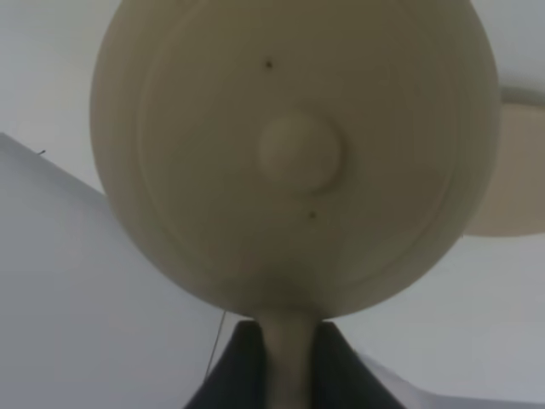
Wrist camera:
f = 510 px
Input: Between pixel 90,13 and pixel 54,384, what's closest to the camera?
Output: pixel 90,13
Input: Which of pixel 20,192 and pixel 466,319 is the camera farther from?
Output: pixel 466,319
Input: Say which is more distant from the camera: pixel 33,226 or pixel 298,336.
Output: pixel 33,226
Input: how far pixel 20,192 from pixel 298,336
In cm, please.
Output: 28.4 cm
Input: Tell me how far into the scene pixel 388,337 sits, measured from the camera. In cm, please.
Output: 47.5 cm
